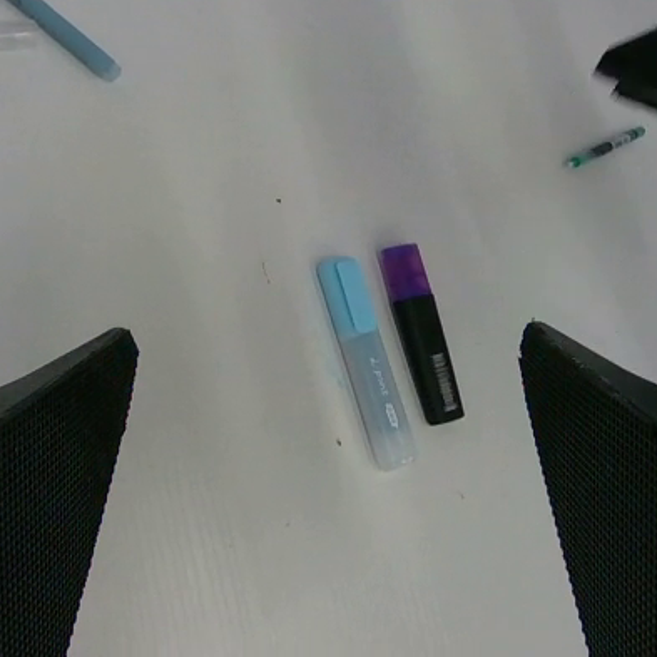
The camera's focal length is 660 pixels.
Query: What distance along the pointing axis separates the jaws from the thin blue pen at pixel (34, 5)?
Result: Roughly 234 millimeters
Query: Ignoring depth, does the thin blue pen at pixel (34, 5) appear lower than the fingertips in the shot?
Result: No
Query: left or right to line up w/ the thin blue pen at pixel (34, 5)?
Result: Left
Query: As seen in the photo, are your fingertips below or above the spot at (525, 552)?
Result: Above
